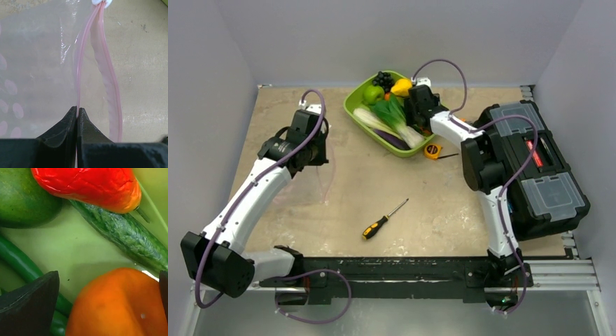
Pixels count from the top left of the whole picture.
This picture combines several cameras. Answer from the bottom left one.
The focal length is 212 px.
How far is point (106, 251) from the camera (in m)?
0.175
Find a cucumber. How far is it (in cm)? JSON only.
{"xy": [127, 235], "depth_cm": 14.3}
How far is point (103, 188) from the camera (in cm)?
10.6
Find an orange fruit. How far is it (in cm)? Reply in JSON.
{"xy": [120, 310], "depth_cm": 11.4}
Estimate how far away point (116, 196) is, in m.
0.115
